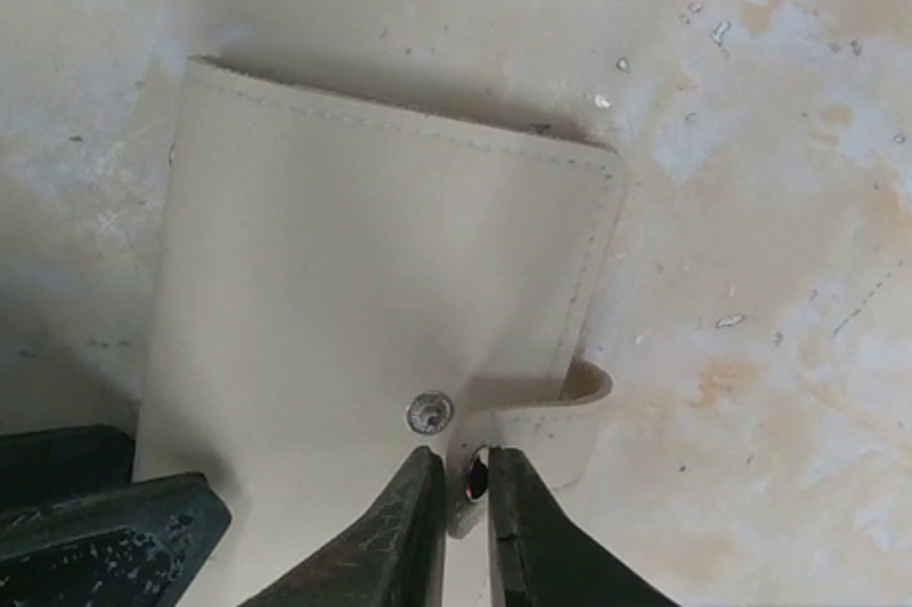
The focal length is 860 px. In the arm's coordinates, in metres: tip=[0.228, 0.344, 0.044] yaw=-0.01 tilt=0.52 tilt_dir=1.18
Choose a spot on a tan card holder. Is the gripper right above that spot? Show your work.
Tan card holder: at (389, 231)
Where the gripper would land: (458, 432)
Error right in the picture ≈ -0.010 m
Error up in the picture ≈ 0.037 m
Picture right, in the arm's axes = (cos(yaw), sin(yaw)) = (cos(-0.01), sin(-0.01)) = (1.000, -0.010)
Picture up, in the arm's axes = (-sin(yaw), cos(yaw)) = (0.010, 1.000)
Move = error right × picture right + error up × picture up = -0.010 × (1.000, -0.010) + 0.037 × (0.010, 1.000) = (-0.010, 0.037) m
Goal = tip + move = (0.228, 0.344) + (-0.010, 0.037) = (0.218, 0.381) m
Distance to move = √((-0.010)² + 0.037²) = 0.038 m
Lined up (within 0.02 m)? 0.038 ≥ 0.02, so no
